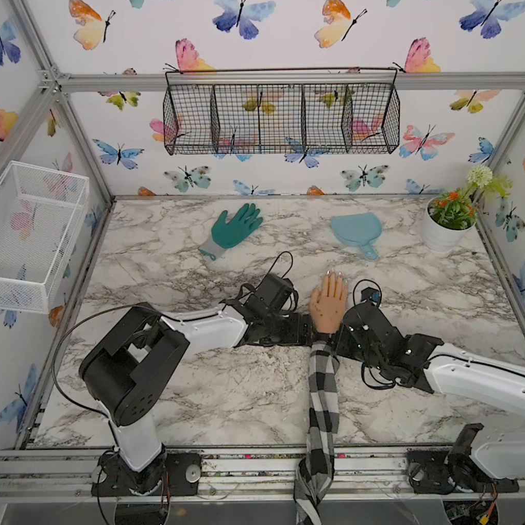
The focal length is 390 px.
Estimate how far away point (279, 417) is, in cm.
82.6
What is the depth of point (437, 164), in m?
1.175
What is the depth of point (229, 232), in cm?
114.5
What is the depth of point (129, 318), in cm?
50.9
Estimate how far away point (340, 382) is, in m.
0.872
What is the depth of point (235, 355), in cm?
91.2
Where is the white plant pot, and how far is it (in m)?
(450, 225), 1.028 m
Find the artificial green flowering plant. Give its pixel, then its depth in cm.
(446, 209), 97.3 cm
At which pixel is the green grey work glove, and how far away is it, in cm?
(225, 234), 113.5 cm
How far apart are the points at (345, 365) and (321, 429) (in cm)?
18.0
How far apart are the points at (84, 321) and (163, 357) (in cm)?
11.5
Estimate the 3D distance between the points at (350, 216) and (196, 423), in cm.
70.9
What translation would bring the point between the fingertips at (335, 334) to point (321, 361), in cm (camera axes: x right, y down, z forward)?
-3.5, 5.1, -2.8
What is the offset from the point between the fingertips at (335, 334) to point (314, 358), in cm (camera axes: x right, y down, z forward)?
-4.8, 4.8, -1.9
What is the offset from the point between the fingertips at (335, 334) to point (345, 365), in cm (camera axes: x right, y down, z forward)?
3.0, 7.8, 2.9
